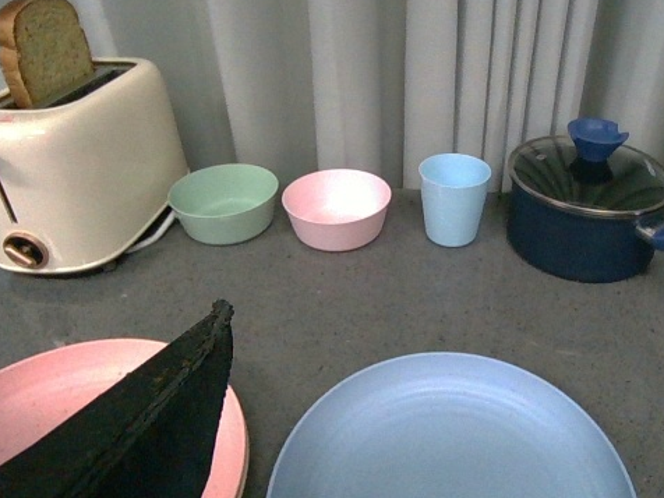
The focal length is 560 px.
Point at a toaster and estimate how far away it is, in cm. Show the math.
Pixel: (73, 175)
Edge pixels: (52, 103), (106, 264)
Size in the image = √((106 − 52)² + (264 − 103)²) = 170 px
Actual size ≈ 15.7 cm
Distance from the camera = focal length × actual size / size in the image = 560 × 15.7 / 170 = 51.7 cm
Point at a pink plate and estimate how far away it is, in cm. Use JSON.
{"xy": [27, 398], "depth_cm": 39.4}
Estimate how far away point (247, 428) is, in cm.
40.2
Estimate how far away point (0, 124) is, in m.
0.461
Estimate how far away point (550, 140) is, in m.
0.626
